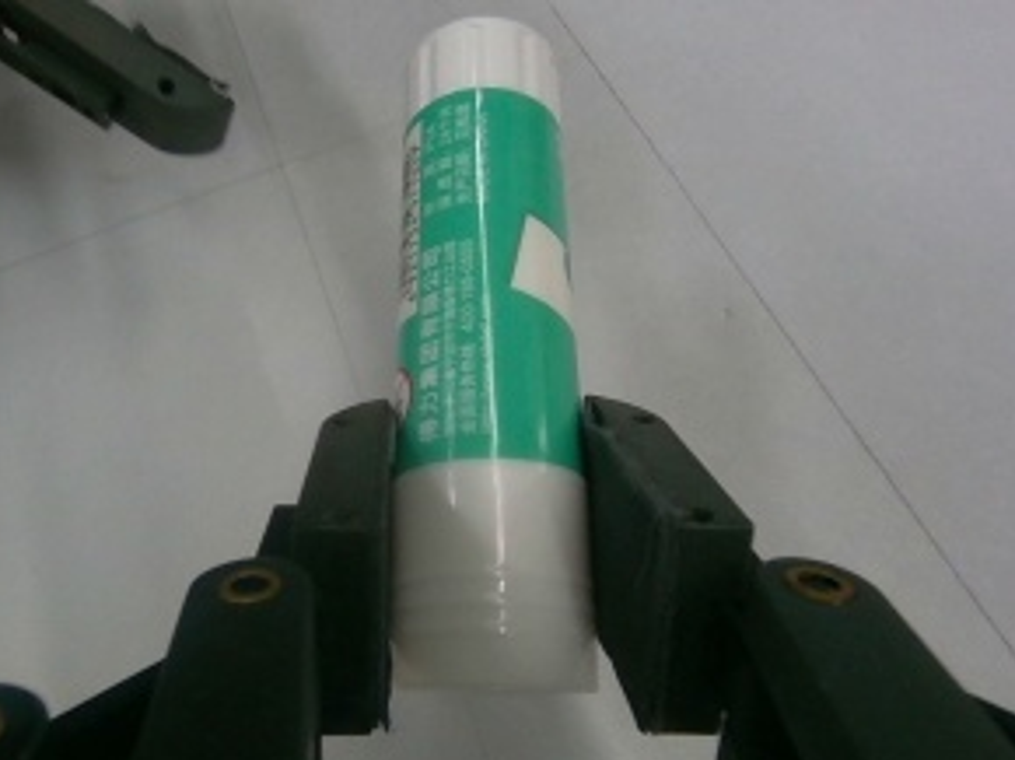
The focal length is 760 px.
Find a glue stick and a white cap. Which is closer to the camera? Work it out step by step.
Glue stick: pixel (495, 621), depth ≈ 7.2 cm
White cap: pixel (484, 50), depth ≈ 10.2 cm
Compare the depths: 7.2 < 10.2
Closer to the camera: glue stick
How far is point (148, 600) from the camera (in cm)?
16.2
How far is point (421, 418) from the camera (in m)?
0.08
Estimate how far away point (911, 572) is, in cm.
13.8
